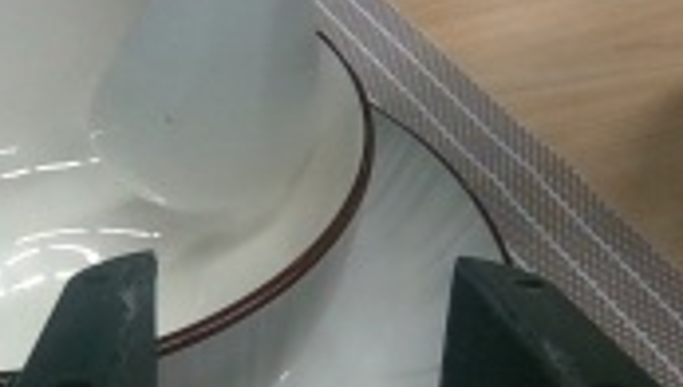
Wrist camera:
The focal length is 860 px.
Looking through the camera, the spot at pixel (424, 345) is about 19 centimeters away.
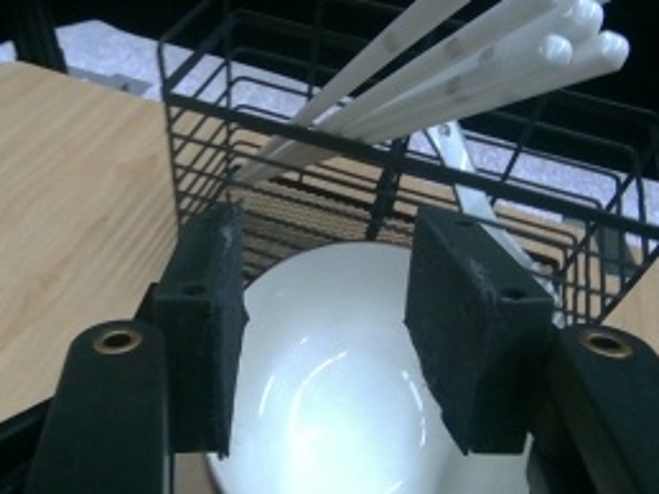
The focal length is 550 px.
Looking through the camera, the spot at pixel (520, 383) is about 8 centimeters away.
